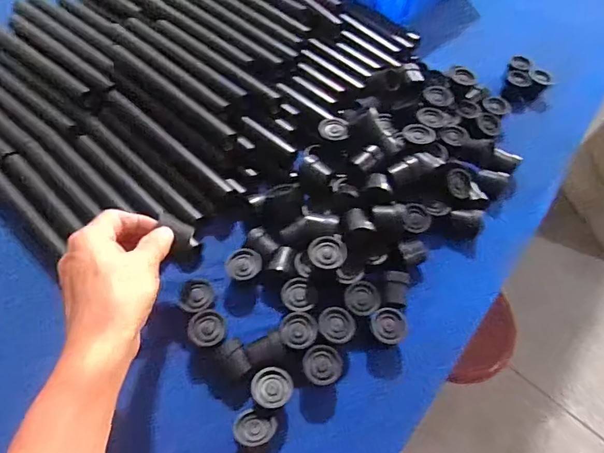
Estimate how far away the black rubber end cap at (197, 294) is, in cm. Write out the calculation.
Edges: (179, 296), (215, 296)
Real span ≈ 3.6 cm
Apparent span = 215 − 179 = 36 px
Focal length ≈ 410 px
Distance from the camera = focal length × real span / apparent span = 410 × 3.6 / 36 = 41.0 cm
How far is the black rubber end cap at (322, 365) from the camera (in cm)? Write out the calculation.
Edges: (302, 365), (343, 365)
Real span ≈ 4.0 cm
Apparent span = 343 − 302 = 41 px
Distance from the camera = focal length × real span / apparent span = 410 × 4.0 / 41 = 40.0 cm
